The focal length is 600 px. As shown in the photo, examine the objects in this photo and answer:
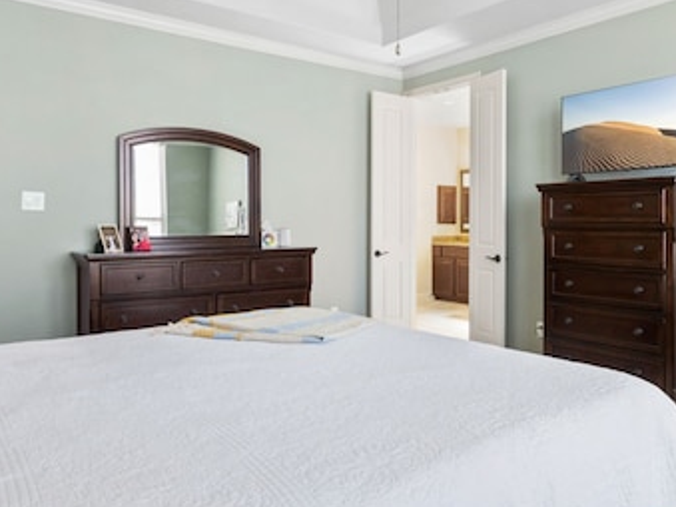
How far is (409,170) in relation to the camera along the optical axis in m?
5.37

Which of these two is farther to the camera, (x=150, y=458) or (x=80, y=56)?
(x=80, y=56)

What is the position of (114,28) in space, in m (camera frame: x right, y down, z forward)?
(-1.46, -1.51, 4.20)

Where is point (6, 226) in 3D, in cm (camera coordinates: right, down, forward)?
(-196, -18, 395)

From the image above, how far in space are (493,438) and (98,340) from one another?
62.8 inches

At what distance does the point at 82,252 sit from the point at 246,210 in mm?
1136

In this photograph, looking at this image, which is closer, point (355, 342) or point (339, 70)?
point (355, 342)

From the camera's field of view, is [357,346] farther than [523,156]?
No

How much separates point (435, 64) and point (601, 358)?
2960mm

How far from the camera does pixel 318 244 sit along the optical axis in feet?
16.7

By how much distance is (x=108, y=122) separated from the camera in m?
4.21

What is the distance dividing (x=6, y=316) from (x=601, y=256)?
11.6ft

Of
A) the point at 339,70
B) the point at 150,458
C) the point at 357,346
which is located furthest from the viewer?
the point at 339,70

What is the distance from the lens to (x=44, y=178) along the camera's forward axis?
404 centimetres

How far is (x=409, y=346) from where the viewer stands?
2.06 m

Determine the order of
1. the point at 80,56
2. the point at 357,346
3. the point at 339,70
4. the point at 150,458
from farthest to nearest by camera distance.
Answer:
the point at 339,70
the point at 80,56
the point at 357,346
the point at 150,458

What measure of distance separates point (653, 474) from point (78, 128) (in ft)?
12.8

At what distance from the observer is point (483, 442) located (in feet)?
3.75

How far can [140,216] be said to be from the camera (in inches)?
170

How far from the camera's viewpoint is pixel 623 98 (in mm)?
3478

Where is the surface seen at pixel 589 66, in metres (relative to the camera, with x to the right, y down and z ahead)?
(1.71, -1.27, 3.82)

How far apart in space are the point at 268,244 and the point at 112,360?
9.26ft

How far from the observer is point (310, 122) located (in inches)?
197
